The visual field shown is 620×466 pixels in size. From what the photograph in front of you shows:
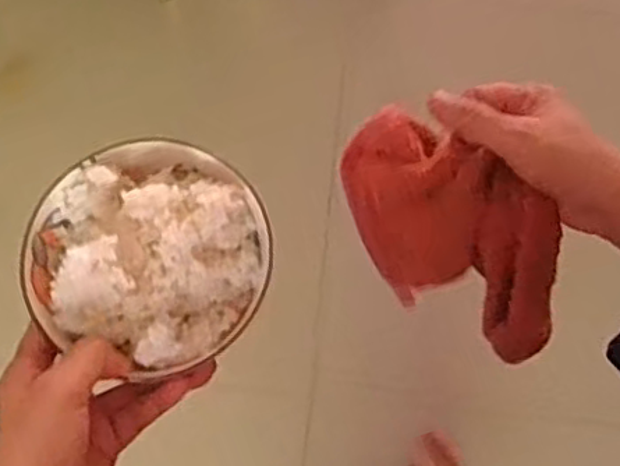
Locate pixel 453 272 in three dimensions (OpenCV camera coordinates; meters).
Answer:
(0.086, 0.024, 0.500)

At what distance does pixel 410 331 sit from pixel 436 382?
0.290 feet

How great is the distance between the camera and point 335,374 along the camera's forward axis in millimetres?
1385

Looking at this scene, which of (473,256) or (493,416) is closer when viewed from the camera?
(473,256)

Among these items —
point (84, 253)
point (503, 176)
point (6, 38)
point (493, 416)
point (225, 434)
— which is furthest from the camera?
point (6, 38)

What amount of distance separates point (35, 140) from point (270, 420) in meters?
0.758

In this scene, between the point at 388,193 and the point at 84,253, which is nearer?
the point at 84,253

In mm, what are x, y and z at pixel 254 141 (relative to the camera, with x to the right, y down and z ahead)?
(-126, -209, 1900)

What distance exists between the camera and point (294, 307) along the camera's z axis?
1.963 meters

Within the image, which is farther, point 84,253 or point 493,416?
point 493,416

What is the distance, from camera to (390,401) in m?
1.336

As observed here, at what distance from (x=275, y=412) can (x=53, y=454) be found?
3.460 feet

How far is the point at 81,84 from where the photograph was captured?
70.35 inches

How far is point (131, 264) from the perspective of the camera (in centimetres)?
42.7

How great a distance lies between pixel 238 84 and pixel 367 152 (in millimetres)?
1415

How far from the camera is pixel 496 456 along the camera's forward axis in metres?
1.285

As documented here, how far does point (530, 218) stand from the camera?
0.475m

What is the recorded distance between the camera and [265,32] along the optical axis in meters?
1.828

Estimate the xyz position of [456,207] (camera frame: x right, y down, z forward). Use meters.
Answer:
(0.085, -0.015, 0.480)

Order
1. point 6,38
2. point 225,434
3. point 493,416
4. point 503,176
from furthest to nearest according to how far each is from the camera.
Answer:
point 6,38, point 225,434, point 493,416, point 503,176

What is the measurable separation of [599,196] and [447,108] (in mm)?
95

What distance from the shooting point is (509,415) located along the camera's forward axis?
4.174ft

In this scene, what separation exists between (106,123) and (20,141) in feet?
0.587
